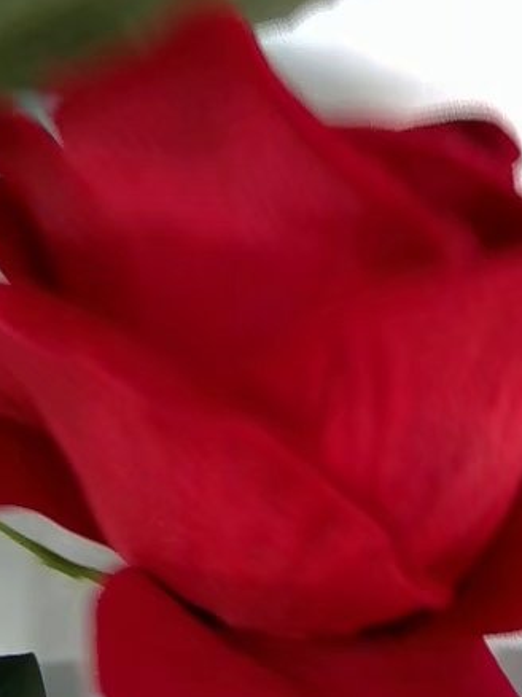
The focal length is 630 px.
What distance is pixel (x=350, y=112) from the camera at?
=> 4.5 in.
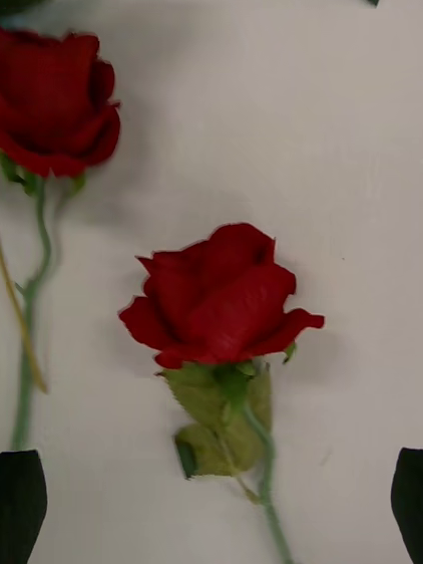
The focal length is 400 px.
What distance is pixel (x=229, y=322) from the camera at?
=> 6.8 in.
